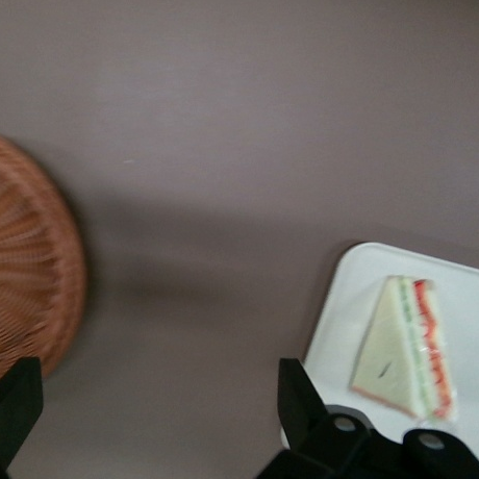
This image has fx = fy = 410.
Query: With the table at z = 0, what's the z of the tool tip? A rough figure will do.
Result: 272 millimeters.
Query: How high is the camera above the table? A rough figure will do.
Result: 423 millimeters.
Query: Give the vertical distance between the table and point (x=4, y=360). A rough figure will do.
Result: 23 millimeters.
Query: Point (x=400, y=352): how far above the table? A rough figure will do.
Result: 65 millimeters.
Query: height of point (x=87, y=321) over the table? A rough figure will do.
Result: 0 millimeters.
